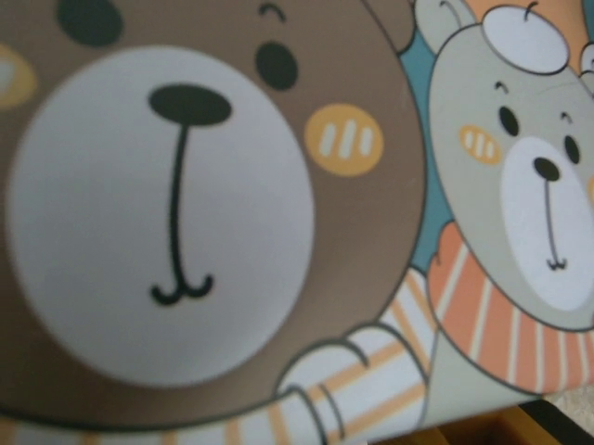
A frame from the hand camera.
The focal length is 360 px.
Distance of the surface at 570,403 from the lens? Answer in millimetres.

151 millimetres

